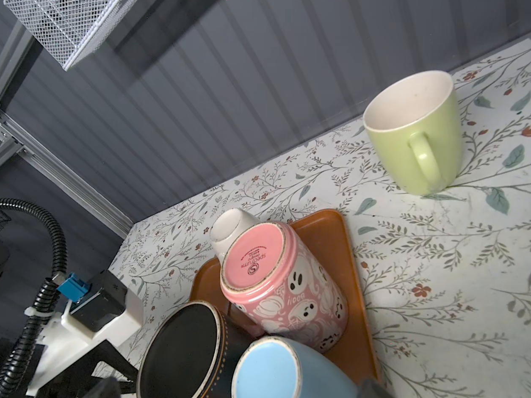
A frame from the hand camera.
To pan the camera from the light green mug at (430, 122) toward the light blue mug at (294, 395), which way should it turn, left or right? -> Left.
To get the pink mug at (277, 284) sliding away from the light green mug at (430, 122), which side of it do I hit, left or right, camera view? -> Right.
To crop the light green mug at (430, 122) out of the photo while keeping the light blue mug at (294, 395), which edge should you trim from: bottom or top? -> Top.
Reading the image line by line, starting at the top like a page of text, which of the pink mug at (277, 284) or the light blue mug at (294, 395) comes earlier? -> The pink mug.
